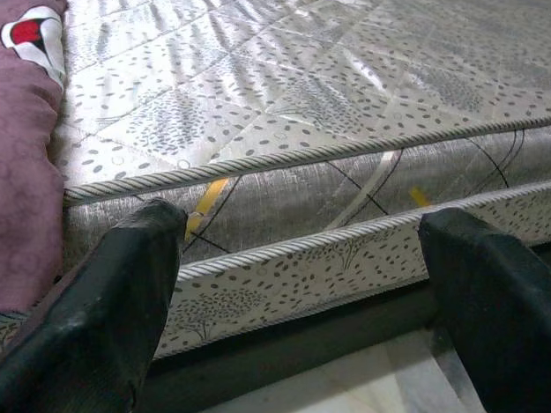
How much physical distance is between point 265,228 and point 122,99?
0.182m

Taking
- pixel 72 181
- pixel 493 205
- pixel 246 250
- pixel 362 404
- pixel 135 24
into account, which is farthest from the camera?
pixel 362 404

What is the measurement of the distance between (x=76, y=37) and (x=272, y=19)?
0.257 meters

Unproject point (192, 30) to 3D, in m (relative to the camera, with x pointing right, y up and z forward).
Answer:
(-0.108, 0.229, 0.461)

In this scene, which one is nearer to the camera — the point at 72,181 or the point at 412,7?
the point at 72,181

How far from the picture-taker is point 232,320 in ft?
1.166

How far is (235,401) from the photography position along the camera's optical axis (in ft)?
1.798

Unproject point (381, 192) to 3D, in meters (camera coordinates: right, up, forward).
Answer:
(0.092, 0.012, 0.311)

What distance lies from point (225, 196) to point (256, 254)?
5.9 centimetres

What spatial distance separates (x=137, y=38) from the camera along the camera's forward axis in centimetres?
43.1

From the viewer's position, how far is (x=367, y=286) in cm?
41.0

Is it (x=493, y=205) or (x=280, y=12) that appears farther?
(x=280, y=12)

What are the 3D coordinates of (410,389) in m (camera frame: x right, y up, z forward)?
(0.223, -0.303, 0.597)

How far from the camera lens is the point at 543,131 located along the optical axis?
36.2 cm

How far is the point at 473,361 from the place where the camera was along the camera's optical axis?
0.252 ft

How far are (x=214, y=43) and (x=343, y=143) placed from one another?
23.5 centimetres

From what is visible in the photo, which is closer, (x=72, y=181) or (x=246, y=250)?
(x=72, y=181)

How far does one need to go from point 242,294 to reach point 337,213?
0.112m

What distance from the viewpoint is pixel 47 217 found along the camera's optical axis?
0.209 metres

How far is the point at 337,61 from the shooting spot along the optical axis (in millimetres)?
425

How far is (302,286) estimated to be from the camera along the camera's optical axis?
0.354 meters

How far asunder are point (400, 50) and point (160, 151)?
1.153 ft

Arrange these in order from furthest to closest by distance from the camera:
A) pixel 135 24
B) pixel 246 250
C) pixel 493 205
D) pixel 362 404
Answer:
pixel 362 404 → pixel 135 24 → pixel 493 205 → pixel 246 250
